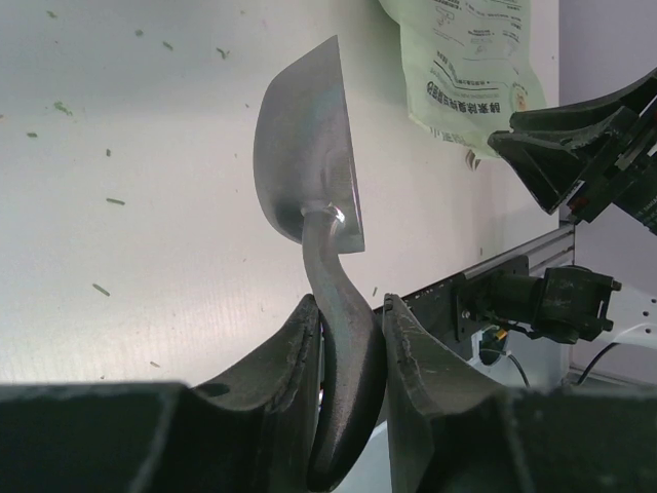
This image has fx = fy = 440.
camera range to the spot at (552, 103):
0.685 meters
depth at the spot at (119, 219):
0.284 meters
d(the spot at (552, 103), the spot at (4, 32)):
0.703 meters
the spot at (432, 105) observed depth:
0.384 meters
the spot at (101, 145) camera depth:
0.273 meters
